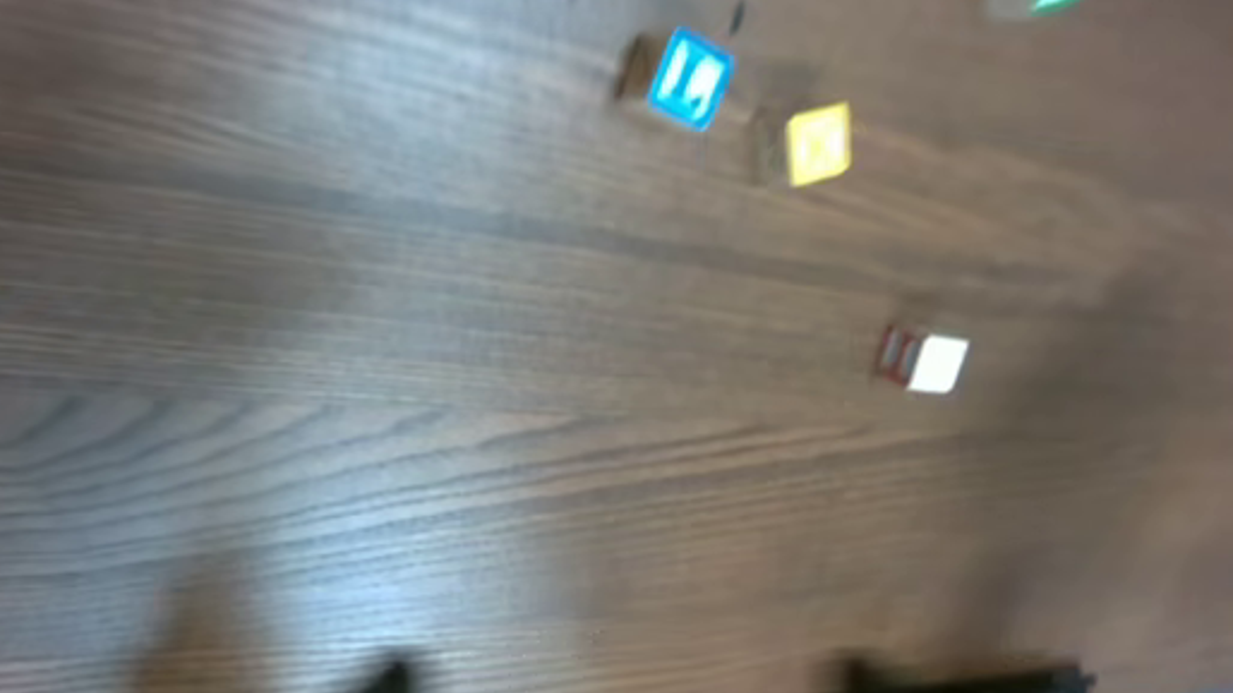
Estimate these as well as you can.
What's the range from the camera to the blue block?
The depth is 0.314 metres.

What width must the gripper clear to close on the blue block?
About 0.030 metres.

